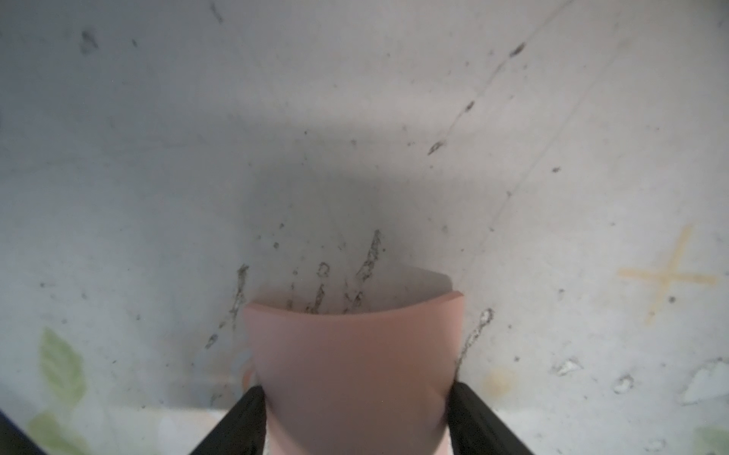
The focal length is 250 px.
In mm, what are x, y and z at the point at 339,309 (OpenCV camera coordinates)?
(-6, 21, 85)

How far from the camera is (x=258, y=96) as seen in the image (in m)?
0.07

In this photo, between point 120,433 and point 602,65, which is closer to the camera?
point 602,65

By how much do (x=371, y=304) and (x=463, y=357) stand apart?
0.04 metres

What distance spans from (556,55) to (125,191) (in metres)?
0.12

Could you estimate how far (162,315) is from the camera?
0.278ft

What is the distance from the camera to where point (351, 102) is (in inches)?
2.75

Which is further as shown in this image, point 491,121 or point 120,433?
point 120,433

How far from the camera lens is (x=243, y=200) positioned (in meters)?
0.08

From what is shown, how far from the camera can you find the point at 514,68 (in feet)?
0.22

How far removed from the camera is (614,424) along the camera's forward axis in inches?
3.78

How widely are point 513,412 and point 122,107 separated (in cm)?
15.6

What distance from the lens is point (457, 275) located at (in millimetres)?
82

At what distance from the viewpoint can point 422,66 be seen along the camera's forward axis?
0.222 ft

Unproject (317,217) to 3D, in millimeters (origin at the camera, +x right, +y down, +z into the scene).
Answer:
(-12, -7, 77)
